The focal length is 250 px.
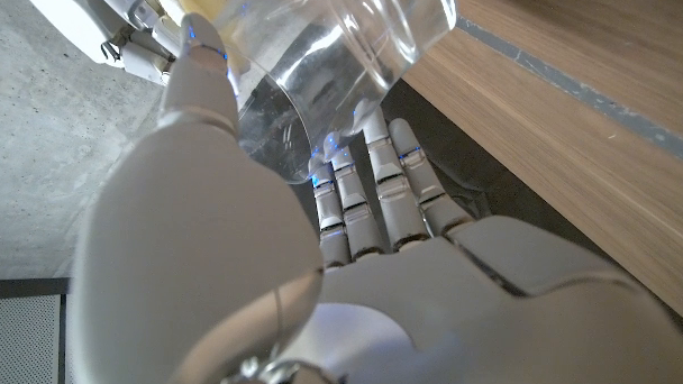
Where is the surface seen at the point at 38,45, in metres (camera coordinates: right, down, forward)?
(-0.776, -0.345, 0.607)

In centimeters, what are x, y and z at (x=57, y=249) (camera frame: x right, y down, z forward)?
(-121.1, 22.7, 100.0)

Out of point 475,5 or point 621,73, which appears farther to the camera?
point 475,5

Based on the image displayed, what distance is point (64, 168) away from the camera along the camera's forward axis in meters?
0.821

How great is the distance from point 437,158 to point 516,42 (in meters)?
0.279

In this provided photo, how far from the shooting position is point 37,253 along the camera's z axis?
96.3cm

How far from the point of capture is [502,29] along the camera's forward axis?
238 millimetres

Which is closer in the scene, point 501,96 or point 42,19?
point 501,96

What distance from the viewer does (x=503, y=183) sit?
0.444m

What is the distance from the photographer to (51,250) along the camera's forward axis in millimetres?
988

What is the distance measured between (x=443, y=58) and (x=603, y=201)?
9.78 inches

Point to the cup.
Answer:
(335, 44)

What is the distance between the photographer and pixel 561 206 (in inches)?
15.20

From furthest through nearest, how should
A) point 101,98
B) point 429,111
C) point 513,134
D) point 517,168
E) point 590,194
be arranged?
point 101,98, point 429,111, point 517,168, point 513,134, point 590,194

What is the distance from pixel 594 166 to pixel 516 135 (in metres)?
0.100

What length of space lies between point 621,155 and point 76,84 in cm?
115.0

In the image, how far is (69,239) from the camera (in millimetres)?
999

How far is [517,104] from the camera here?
0.304 metres
